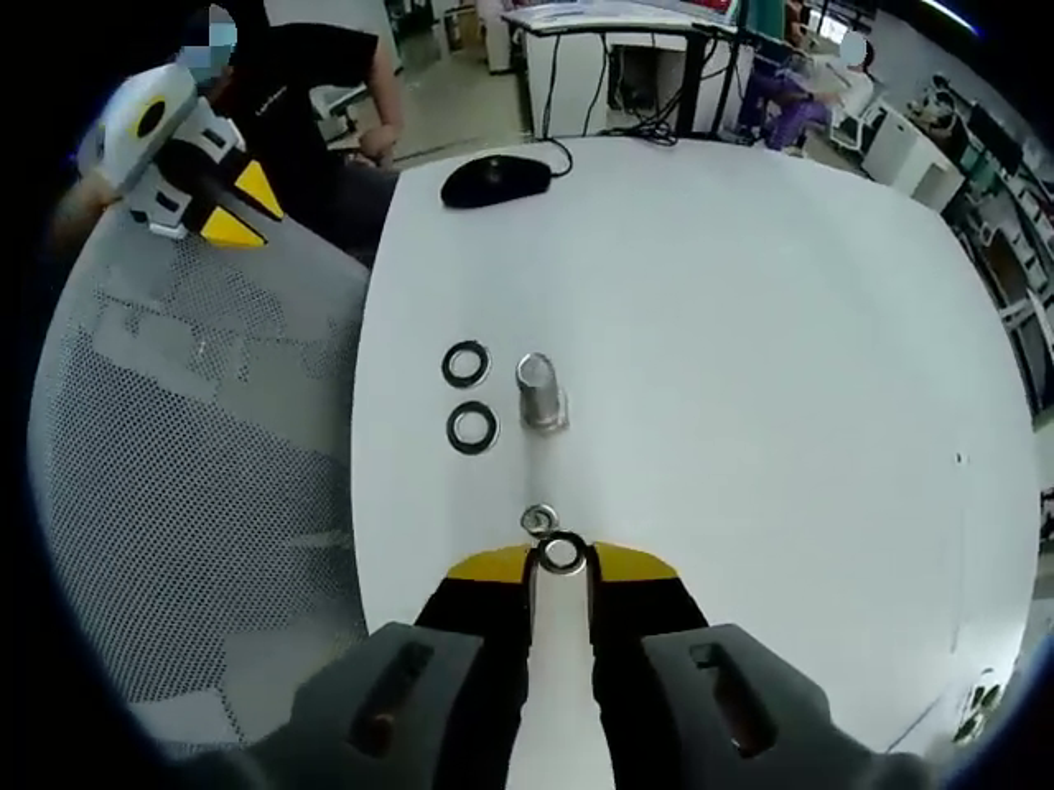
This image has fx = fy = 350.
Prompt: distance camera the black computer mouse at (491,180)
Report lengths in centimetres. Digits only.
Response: 28.7

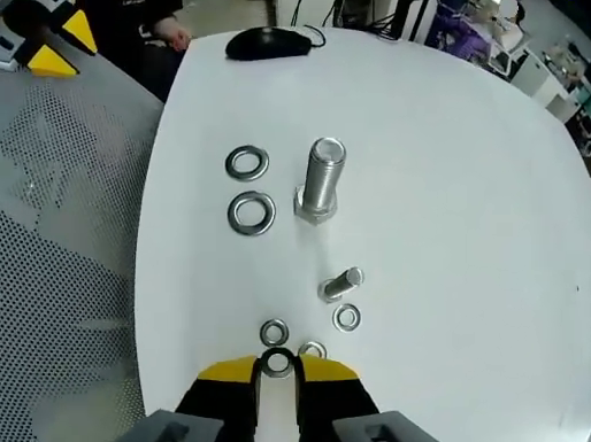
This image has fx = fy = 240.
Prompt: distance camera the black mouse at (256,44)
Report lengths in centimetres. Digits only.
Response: 22.1

